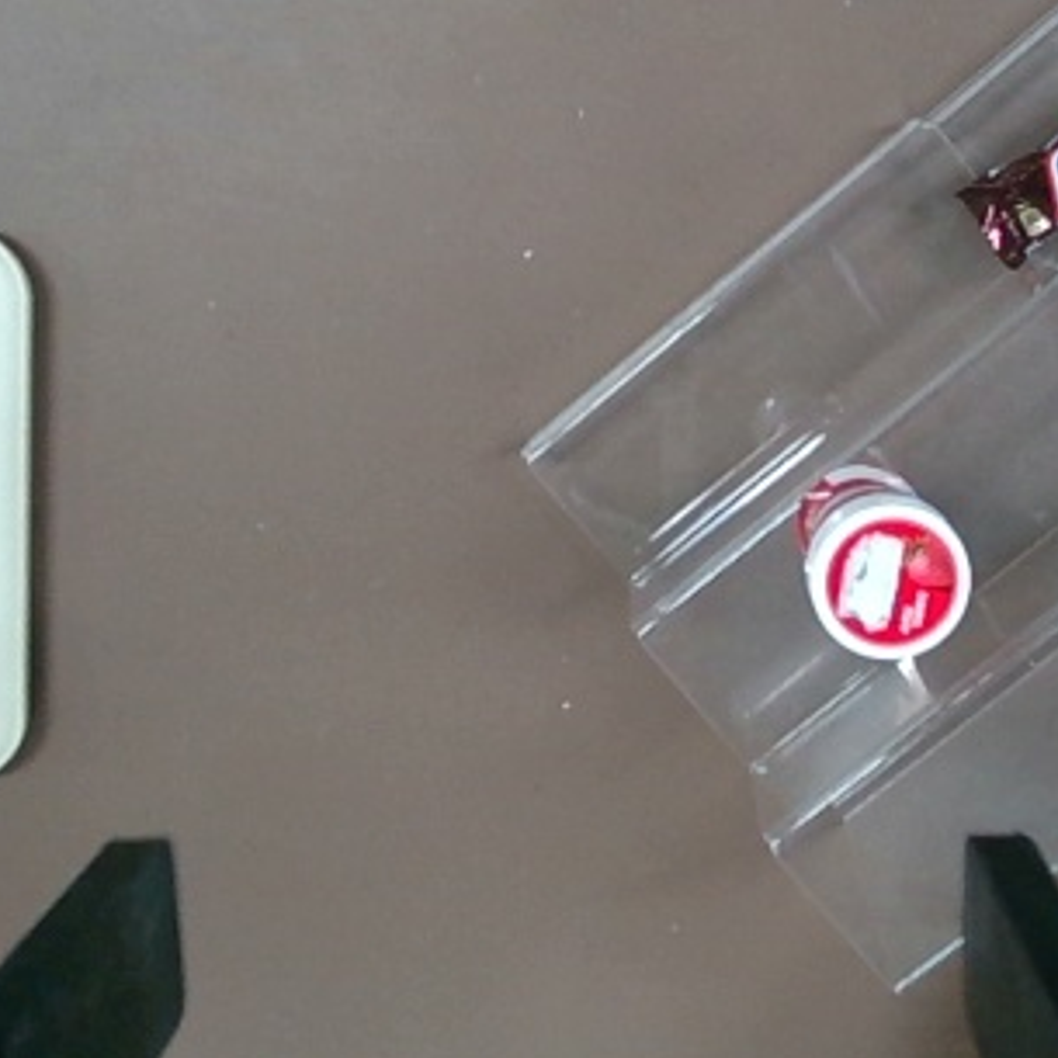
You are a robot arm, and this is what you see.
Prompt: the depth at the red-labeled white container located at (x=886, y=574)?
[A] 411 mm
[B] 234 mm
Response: [A]

